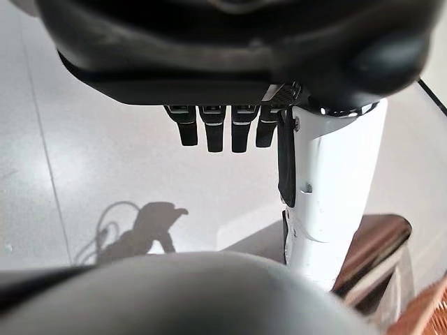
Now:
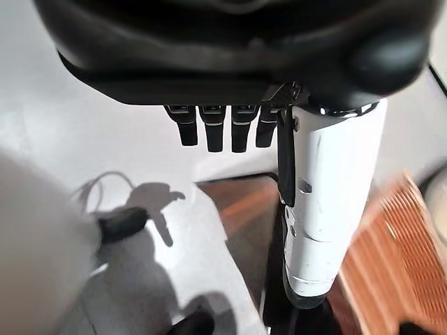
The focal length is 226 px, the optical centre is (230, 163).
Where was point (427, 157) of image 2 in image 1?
out of view
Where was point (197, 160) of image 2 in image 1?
[232, 227]
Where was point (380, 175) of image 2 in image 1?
[422, 233]
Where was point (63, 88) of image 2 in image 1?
[113, 163]
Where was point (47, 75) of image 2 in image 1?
[100, 152]
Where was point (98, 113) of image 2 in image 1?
[142, 185]
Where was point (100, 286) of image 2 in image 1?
out of view
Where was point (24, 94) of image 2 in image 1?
[80, 171]
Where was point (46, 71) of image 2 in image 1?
[99, 148]
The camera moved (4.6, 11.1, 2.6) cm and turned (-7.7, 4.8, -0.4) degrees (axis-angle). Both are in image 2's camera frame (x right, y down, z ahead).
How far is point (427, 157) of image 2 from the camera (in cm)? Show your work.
Same point in image 1: out of view, so can't triangulate
Depth by eye ~ 118.6 cm
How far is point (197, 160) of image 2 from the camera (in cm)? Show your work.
Same point in image 1: (232, 227)
Lens distortion: small
With the camera's turn undone = (232, 227) rotated by (7.7, -4.8, 0.4) degrees = (213, 195)
Shift in y = 195 - 160 = 35 px
Pixels from centre = 195 - 163 = 32 px
Depth = (focal length * move down - pixels from centre * move ahead) / shift = (226 * 11.1 - 32 * 2.6) / 35 = (2508.6 - 83.2) / 35 = 2425.4 / 35 = 69.3 cm
